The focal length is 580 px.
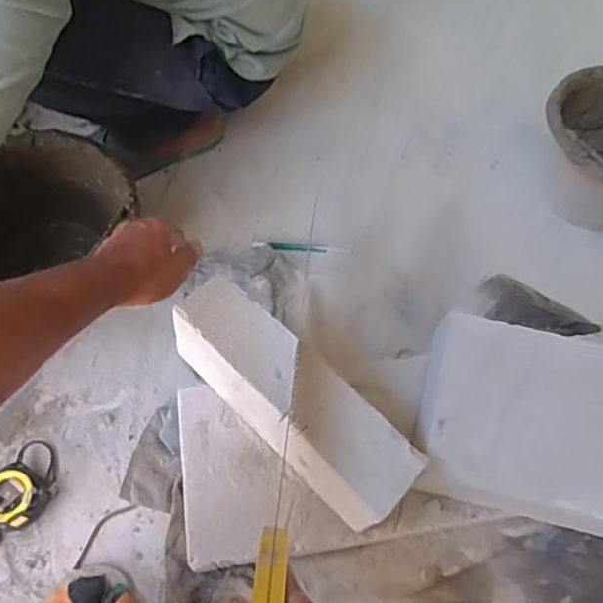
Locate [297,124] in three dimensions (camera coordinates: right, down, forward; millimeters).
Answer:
(-8, -310, 1010)

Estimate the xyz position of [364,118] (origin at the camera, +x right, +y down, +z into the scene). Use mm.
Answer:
(111, -324, 1023)

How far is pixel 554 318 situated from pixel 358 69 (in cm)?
57.0

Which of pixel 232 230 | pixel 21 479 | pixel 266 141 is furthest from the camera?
pixel 266 141

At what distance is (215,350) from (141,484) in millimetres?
235

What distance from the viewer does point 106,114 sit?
0.82 meters

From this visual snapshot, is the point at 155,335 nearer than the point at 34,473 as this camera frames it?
No

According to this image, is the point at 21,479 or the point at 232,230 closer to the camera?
the point at 21,479

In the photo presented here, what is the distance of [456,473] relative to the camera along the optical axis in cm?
60.2

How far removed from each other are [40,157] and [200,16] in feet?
0.91

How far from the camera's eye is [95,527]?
70.2 centimetres

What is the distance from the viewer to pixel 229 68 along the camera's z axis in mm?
781

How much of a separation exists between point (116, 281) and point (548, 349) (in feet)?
1.55

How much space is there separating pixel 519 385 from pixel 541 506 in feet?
0.41

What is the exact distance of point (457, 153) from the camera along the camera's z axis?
0.99 meters

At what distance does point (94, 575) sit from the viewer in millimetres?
668

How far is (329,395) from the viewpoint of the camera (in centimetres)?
58.4

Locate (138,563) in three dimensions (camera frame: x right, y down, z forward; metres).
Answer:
(-0.189, 0.305, 0.685)

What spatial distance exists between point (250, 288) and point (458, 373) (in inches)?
13.17

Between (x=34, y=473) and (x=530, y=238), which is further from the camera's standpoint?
(x=530, y=238)

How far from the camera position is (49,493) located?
27.61 inches

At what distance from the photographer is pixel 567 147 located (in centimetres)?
81.0

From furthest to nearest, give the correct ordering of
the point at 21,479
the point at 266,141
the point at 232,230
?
1. the point at 266,141
2. the point at 232,230
3. the point at 21,479
